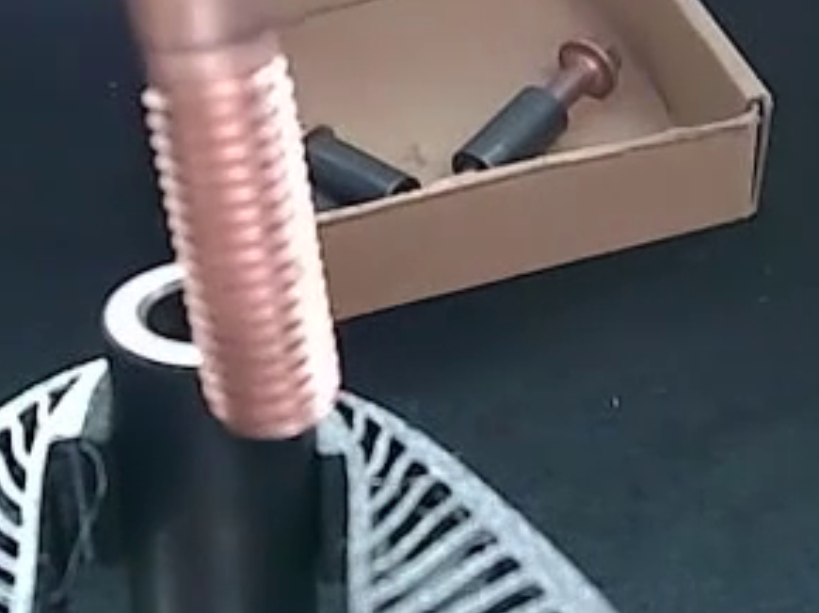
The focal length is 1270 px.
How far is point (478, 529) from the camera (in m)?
0.103
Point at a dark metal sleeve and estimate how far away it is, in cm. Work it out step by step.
Location: (213, 504)
Opposite edges: (115, 479), (318, 470)
Size in pixels = √((318 − 115)² + (479 − 470)²) = 203 px
True size ≈ 1.9 cm
Distance = focal length × true size / size in pixels = 1270 × 1.9 / 203 = 11.9 cm
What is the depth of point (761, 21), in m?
0.414
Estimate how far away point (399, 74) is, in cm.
42.1
